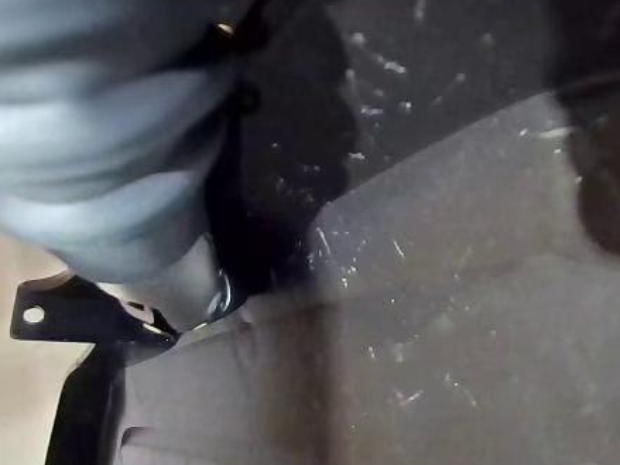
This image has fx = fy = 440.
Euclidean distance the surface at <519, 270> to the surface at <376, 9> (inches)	2.4
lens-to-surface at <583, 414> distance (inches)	3.3
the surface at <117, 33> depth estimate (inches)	2.4
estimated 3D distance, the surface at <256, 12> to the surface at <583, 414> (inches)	3.9
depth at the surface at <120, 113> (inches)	2.7
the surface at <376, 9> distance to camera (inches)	3.3
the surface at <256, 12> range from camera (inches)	3.4
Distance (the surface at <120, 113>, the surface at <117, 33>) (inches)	0.5
